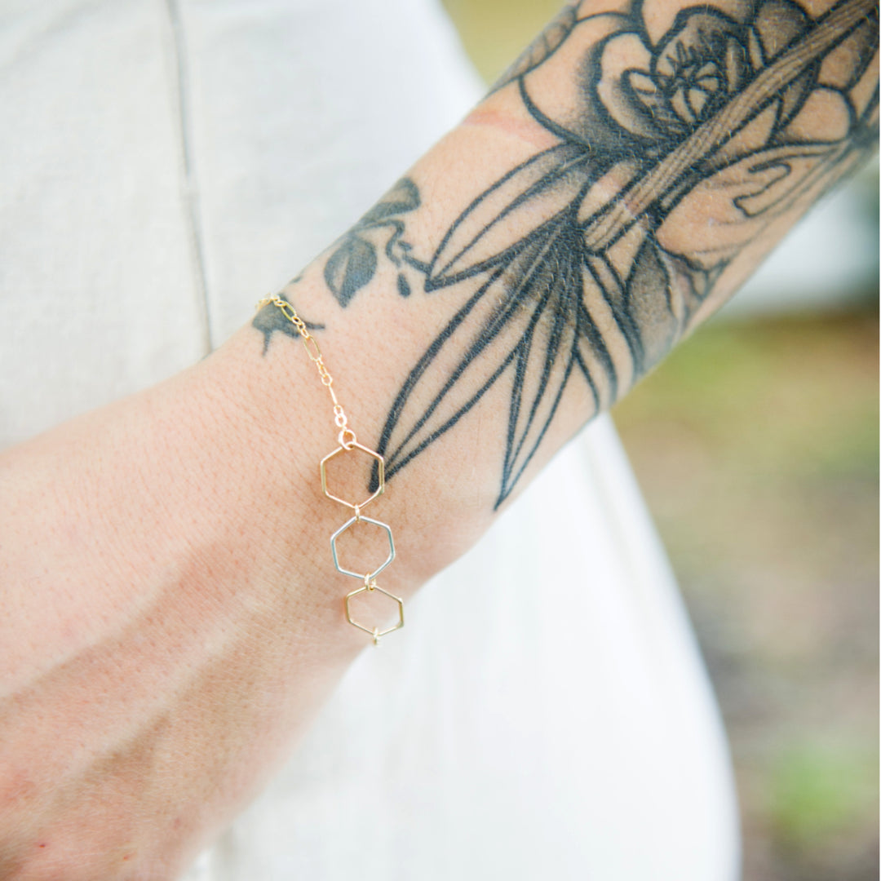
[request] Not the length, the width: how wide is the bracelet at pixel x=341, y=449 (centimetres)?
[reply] 1.1cm
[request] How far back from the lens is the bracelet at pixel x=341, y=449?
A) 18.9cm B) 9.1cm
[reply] A
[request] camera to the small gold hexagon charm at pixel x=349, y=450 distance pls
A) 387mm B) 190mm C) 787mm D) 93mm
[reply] B
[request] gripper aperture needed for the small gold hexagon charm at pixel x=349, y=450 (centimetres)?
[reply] 1.1cm
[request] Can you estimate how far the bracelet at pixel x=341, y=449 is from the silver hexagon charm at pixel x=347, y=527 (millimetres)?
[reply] 14mm
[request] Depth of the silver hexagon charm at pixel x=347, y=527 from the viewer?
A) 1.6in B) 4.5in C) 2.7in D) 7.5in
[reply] D
